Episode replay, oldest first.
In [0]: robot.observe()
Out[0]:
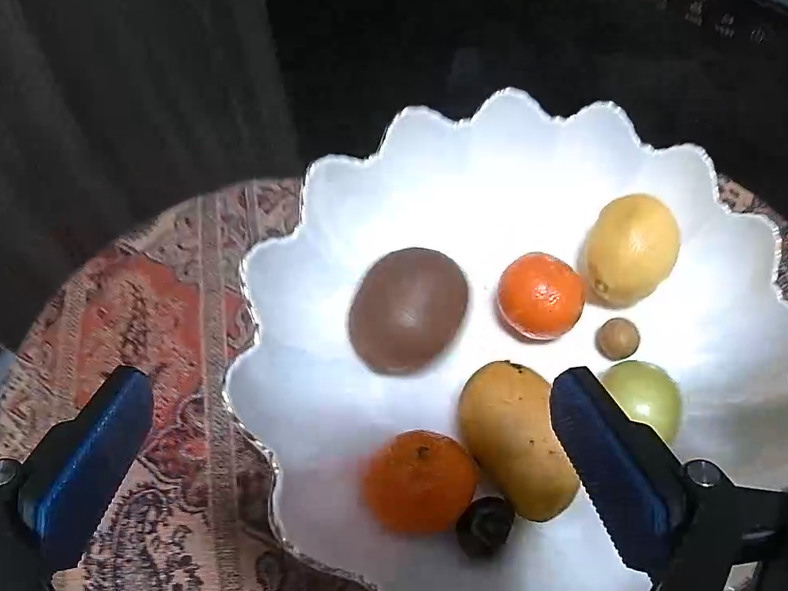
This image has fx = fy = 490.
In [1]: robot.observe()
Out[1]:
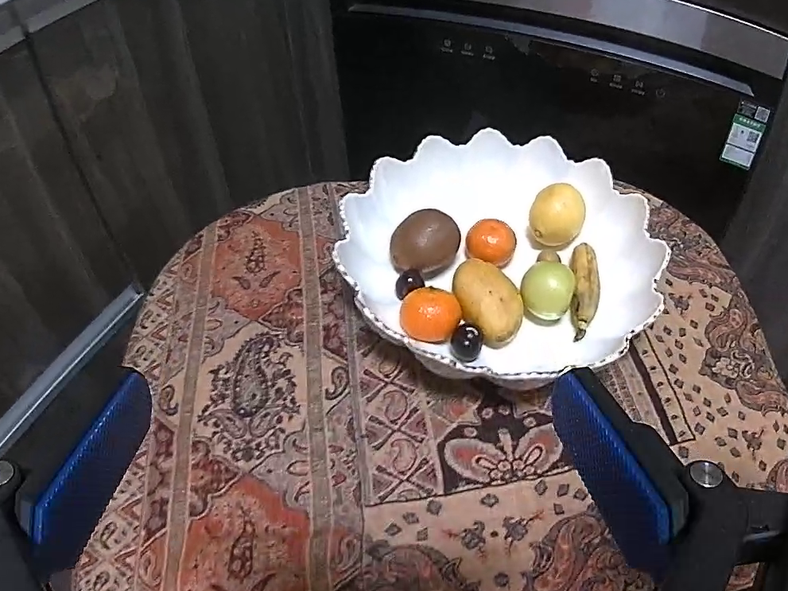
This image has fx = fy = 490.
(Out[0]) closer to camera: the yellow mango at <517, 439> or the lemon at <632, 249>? The yellow mango.
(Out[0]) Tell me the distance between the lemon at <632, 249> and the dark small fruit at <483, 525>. 151 millimetres.
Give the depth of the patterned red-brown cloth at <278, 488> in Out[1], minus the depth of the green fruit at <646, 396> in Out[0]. 134 millimetres.
